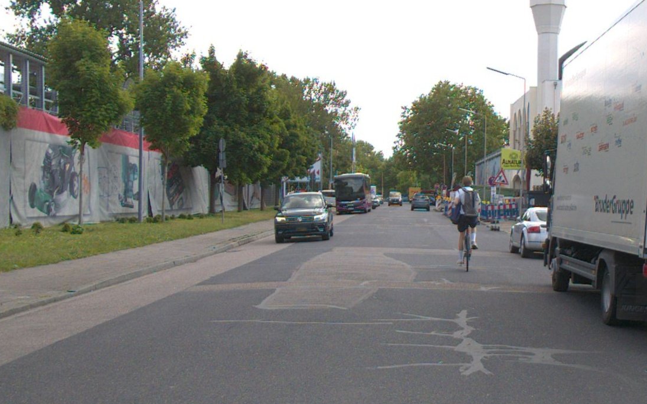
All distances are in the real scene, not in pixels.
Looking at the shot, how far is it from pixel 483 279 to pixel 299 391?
1035cm

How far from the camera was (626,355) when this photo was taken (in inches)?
365

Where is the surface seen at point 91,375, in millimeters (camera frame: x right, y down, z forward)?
(-1938, 1392, 8269)

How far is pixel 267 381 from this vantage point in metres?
7.74

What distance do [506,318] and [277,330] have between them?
3003 millimetres

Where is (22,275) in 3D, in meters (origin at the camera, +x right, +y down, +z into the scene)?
(-5.83, 1.36, 19.27)

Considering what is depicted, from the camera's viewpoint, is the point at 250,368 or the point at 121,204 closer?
the point at 250,368

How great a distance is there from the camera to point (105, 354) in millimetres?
9410

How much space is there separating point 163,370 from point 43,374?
3.41 feet

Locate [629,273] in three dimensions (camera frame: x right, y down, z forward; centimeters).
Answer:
(366, 82, 1113)

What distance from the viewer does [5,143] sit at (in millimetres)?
32315

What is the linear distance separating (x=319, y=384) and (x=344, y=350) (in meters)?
1.63

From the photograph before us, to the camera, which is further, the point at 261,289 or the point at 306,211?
the point at 306,211

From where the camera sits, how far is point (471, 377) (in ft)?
25.9

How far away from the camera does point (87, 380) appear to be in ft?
26.5

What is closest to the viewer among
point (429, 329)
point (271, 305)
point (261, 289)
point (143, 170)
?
point (429, 329)

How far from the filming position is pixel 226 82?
2100 inches

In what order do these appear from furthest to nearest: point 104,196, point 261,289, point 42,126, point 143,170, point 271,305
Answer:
point 143,170 > point 104,196 > point 42,126 > point 261,289 > point 271,305

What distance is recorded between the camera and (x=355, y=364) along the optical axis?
334 inches

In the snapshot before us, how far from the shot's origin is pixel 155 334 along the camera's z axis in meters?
10.8

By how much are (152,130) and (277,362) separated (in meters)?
34.1

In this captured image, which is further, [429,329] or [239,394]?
[429,329]

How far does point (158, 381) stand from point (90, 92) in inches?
1033
